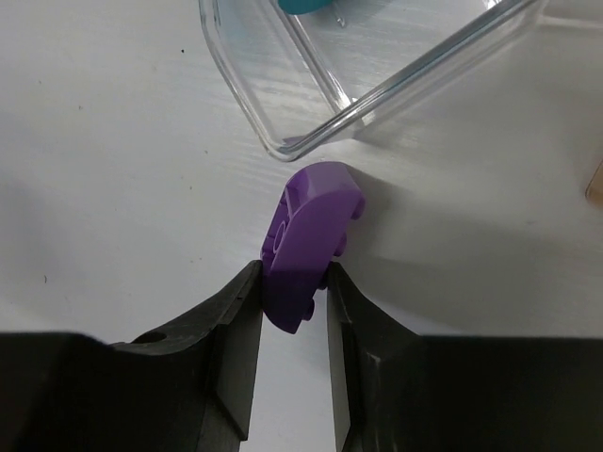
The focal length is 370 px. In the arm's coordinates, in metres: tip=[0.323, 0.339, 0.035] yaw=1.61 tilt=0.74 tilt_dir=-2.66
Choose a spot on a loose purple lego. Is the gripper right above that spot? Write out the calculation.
Loose purple lego: at (316, 220)
Spot straight below the gripper: (295, 270)
Error right in the picture ≈ 0.014 m
Error up in the picture ≈ 0.024 m
Picture right, in the arm's axes = (cos(yaw), sin(yaw)) = (cos(1.61), sin(1.61)) = (-0.039, 0.999)
Picture up, in the arm's axes = (-sin(yaw), cos(yaw)) = (-0.999, -0.039)
Move = error right * picture right + error up * picture up = 0.014 * (-0.039, 0.999) + 0.024 * (-0.999, -0.039) = (-0.025, 0.013) m
Target = tip + move = (0.323, 0.339) + (-0.025, 0.013) = (0.298, 0.352) m
Length of the move = sqrt((-0.025)^2 + 0.013^2) = 0.028 m
Lined up (within 0.02 m)? 0.028 >= 0.02, so no
